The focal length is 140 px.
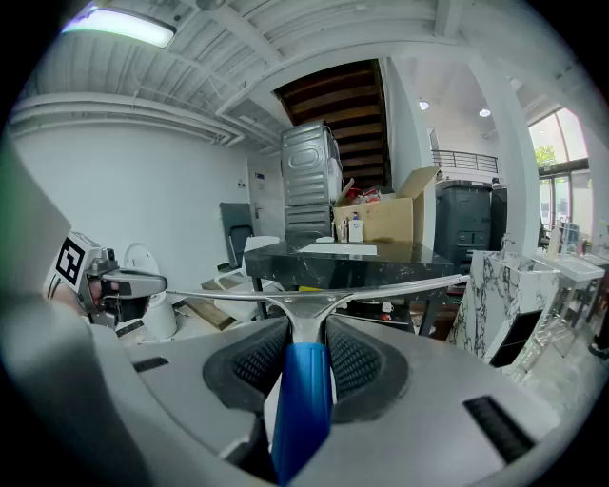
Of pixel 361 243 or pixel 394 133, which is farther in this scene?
pixel 394 133

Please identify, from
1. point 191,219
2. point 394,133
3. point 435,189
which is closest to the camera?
point 435,189

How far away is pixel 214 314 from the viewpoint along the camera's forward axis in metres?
1.426

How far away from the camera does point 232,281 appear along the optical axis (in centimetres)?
142.7

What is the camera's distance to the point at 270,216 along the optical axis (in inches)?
144.17

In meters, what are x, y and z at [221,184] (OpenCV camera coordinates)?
(-1.597, -1.137, 2.359)

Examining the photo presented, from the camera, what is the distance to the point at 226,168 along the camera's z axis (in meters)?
2.429

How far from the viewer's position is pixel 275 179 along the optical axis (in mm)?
3765

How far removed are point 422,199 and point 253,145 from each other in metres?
3.565

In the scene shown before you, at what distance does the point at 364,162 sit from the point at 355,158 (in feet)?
0.628

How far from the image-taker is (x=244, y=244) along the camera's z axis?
2.646 meters

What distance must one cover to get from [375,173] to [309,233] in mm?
2130

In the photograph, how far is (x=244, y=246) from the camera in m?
2.647

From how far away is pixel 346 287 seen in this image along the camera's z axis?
59.2 cm

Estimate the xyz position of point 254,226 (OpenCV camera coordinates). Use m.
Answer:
(-1.191, -0.407, 3.190)

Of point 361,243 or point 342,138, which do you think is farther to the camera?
point 342,138

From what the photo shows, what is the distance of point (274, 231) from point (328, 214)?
8.776 feet
